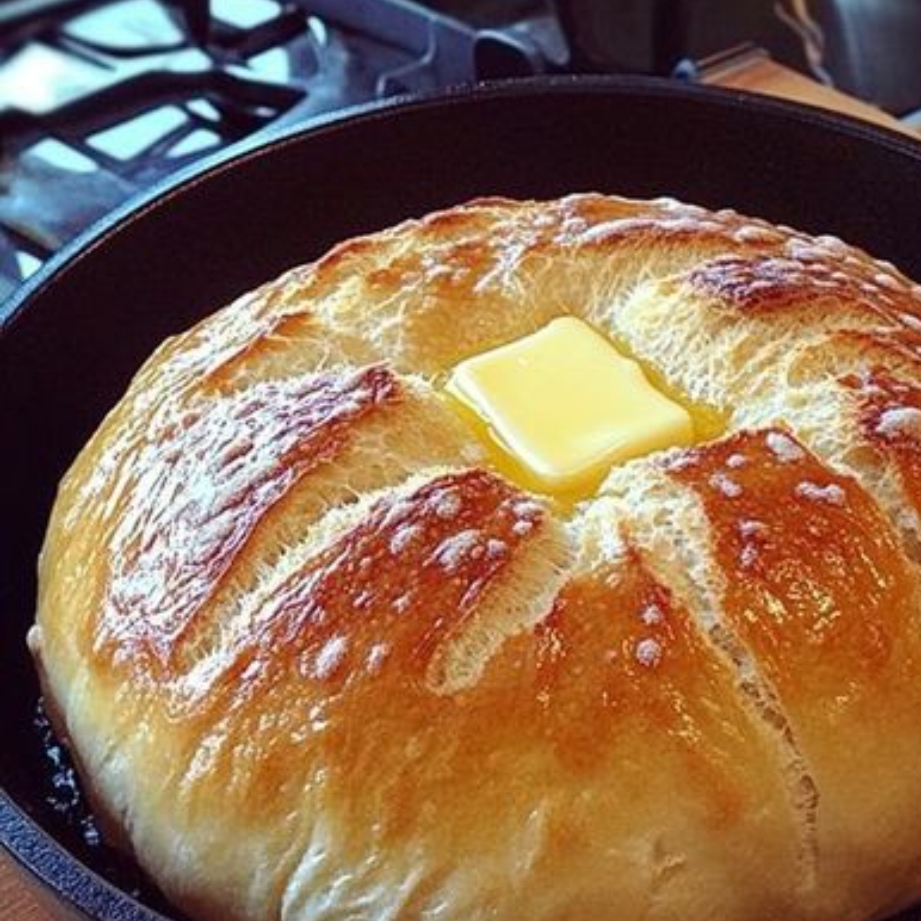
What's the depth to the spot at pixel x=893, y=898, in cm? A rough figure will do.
50cm
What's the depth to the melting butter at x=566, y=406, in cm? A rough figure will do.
53cm
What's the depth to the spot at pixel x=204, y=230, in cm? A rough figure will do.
63cm
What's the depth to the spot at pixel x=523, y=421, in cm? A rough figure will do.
53cm
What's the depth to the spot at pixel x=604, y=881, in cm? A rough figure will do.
47cm
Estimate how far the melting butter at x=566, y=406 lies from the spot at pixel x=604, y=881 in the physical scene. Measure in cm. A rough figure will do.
10cm
